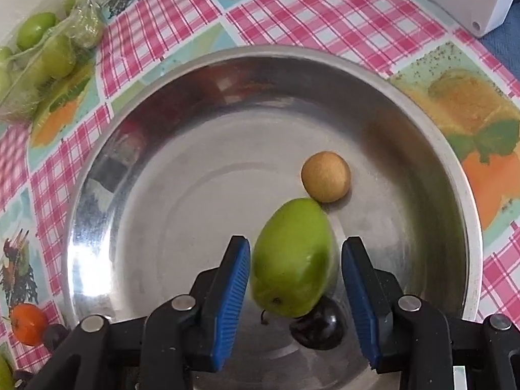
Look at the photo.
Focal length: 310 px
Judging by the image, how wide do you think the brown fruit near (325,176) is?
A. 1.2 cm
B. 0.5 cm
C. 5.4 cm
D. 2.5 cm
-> D
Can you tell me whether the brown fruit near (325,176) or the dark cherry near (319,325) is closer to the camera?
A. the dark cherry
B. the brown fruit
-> A
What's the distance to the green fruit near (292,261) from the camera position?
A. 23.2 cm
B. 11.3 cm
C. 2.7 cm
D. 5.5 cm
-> B
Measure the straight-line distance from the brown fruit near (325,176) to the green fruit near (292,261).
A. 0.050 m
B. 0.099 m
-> A
